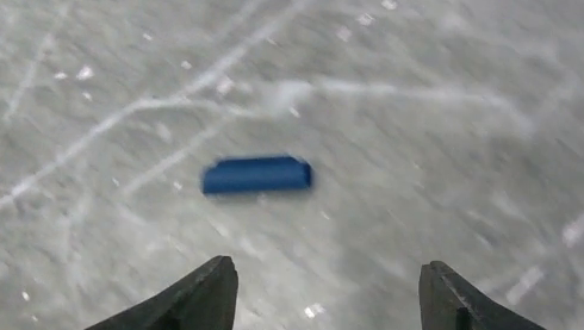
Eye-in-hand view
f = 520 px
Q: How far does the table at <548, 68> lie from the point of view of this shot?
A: 0.174 m
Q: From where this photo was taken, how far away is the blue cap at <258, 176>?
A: 0.197 m
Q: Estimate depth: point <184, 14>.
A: 0.225 m
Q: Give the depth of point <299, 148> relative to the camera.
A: 0.202 m
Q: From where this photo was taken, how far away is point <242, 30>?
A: 0.215 m
